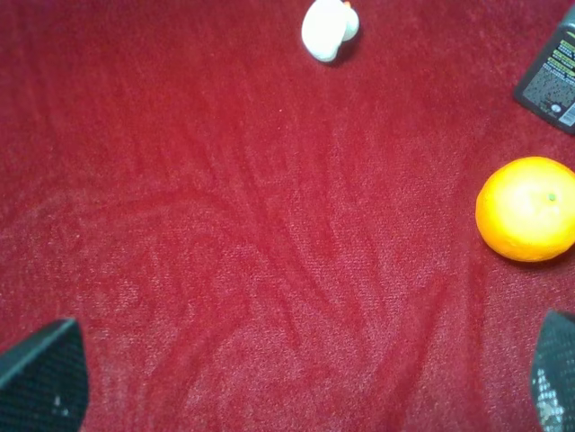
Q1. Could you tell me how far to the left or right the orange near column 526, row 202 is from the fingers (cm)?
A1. Right 16 cm

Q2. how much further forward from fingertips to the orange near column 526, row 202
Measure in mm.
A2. 253 mm

